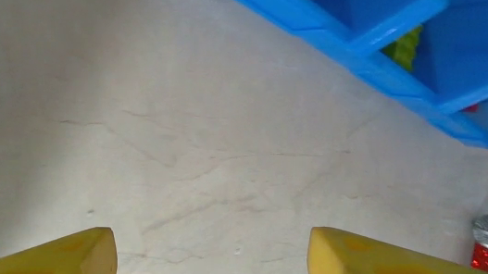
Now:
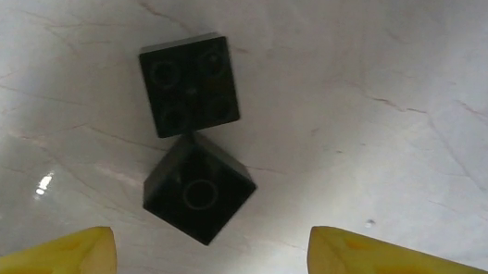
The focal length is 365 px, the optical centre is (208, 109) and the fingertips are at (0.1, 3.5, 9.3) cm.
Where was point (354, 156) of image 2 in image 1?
[58, 166]
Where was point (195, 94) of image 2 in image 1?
out of view
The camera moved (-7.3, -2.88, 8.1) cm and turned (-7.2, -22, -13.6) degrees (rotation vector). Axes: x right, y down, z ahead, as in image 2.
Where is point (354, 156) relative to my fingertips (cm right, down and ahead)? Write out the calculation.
Same point in image 1: (58, 166)
Lens distortion: small
Corrected for the turn = (58, 166) rotated by (7.2, 22, 13.6) degrees = (202, 99)
Parallax in x = 202 - 354 = -152 px
Pixels from centre = 202 - 208 = -6 px
Depth = (focal length * move right - pixels from centre * move ahead) / parallax = (365 * (-7.3) - (-6) * 8.1) / (-152) = (-2664.5 - (-48.6)) / (-152) = -2615.9 / (-152) = 17.2 cm
Right of the camera = (x - centre x) * depth / focal length = (354 - 208) * 17.2 / 365 = 6.9 cm
Down from the camera = (y - centre y) * depth / focal length = (156 - 109) * 17.2 / 365 = 2.2 cm
Offset = (right, down, depth) - fingertips = (6.9, 2.2, 17.2) - (0.1, 3.5, 9.3) = (6.8, -1.3, 7.9) cm
Is that point where the fingertips would close? no
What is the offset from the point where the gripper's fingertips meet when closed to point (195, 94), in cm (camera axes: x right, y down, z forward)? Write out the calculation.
Same point in image 1: out of view, so can't triangulate
Estimated depth: about 13.1 cm
Right of the camera = (x - centre x) * depth / focal length = (195 - 208) * 13.1 / 365 = -0.5 cm
Down from the camera = (y - centre y) * depth / focal length = (94 - 109) * 13.1 / 365 = -0.5 cm
Offset = (right, down, depth) - fingertips = (-0.5, -0.5, 13.1) - (0.1, 3.5, 9.3) = (-0.6, -4.0, 3.8) cm
Is that point where the fingertips would close? no
